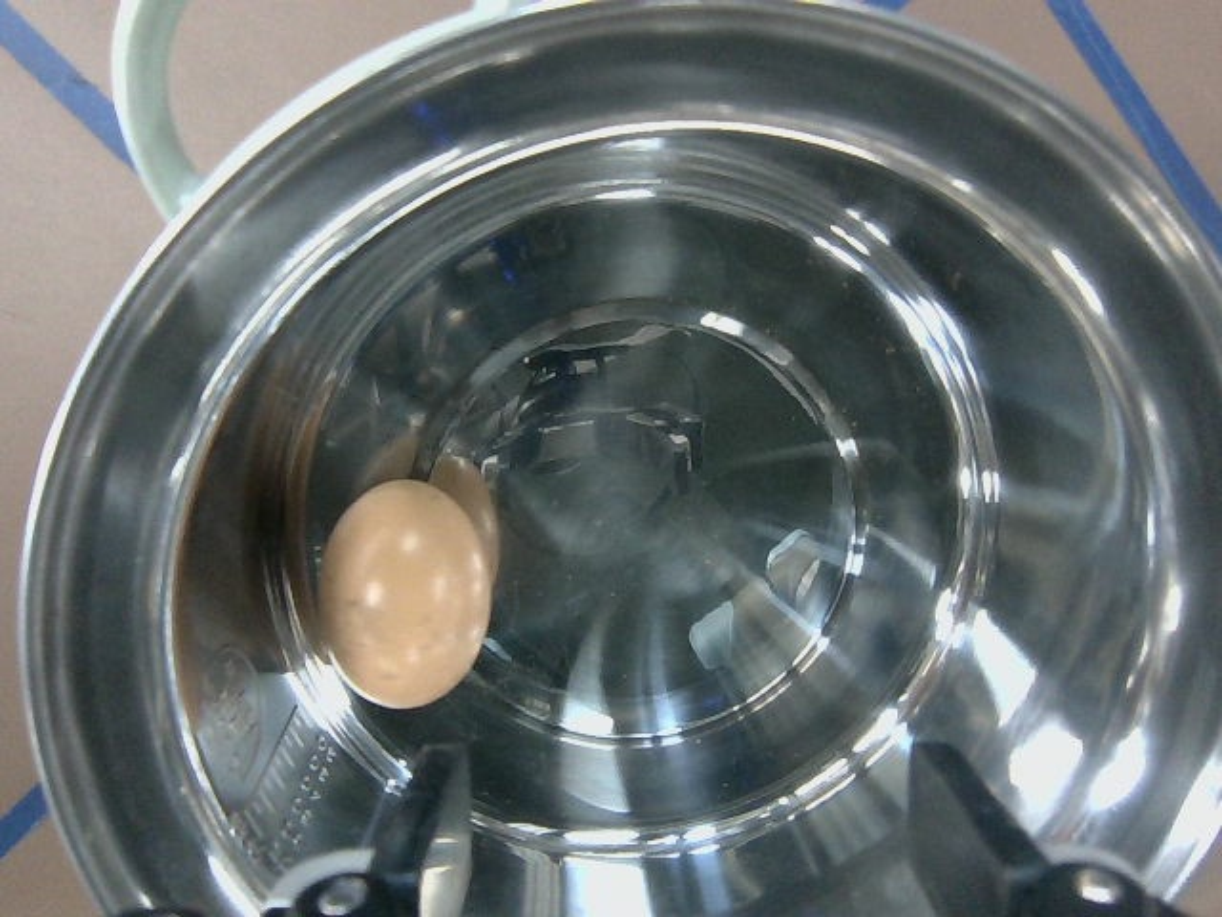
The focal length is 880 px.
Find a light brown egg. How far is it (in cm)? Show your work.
Location: (405, 595)
Opposite edges: (406, 480), (406, 707)
Span in the image = 707 - 480 = 227 px
True span ~ 6.1 cm
Distance = focal length * true span / span in the image = 880 * 6.1 / 227 = 23.6 cm
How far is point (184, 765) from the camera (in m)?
0.168
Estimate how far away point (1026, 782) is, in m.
0.222
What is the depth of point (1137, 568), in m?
0.203
